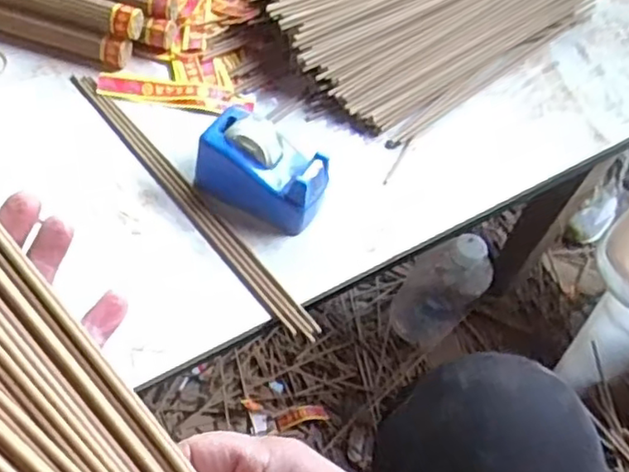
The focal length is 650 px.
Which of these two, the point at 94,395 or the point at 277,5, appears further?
the point at 277,5

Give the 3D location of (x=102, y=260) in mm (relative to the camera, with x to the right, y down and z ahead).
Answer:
(-159, 19, 462)

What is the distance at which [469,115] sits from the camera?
2.053ft

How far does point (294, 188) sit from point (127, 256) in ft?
0.439

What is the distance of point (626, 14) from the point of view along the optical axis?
2.531ft

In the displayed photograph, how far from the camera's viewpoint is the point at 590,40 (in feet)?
2.427

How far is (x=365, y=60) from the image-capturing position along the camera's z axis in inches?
23.91

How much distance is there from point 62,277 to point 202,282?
101mm

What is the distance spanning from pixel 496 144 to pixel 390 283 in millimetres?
431

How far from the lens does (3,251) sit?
0.246 metres

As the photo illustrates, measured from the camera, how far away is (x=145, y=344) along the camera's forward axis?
0.428 metres

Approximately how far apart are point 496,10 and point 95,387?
0.585m

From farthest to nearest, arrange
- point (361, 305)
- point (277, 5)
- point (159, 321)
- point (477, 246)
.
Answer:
point (361, 305) > point (477, 246) > point (277, 5) > point (159, 321)

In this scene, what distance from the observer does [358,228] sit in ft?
1.728

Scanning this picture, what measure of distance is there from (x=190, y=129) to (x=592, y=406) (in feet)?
1.638

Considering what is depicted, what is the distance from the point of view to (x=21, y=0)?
57.9 cm

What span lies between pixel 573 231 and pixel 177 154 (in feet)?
2.531

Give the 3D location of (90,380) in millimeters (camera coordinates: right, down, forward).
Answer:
(-89, 57, 241)

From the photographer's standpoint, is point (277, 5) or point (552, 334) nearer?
point (277, 5)

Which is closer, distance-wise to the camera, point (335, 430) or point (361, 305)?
point (335, 430)

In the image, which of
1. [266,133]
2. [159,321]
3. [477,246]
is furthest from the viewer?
[477,246]

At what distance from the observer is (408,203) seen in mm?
544

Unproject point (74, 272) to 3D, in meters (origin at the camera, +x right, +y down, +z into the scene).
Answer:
(-0.175, 0.027, 0.447)
